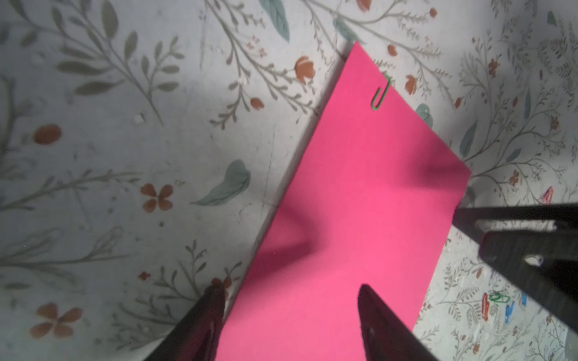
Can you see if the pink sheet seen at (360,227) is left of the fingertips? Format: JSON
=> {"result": false}
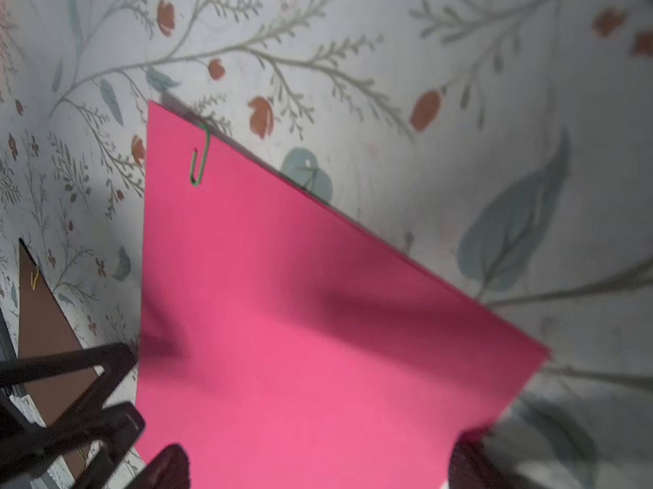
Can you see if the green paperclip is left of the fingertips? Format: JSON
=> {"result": true}
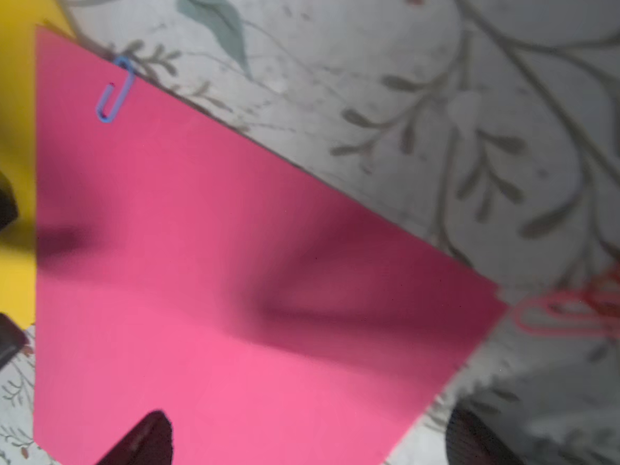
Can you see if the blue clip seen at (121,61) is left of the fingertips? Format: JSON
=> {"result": true}
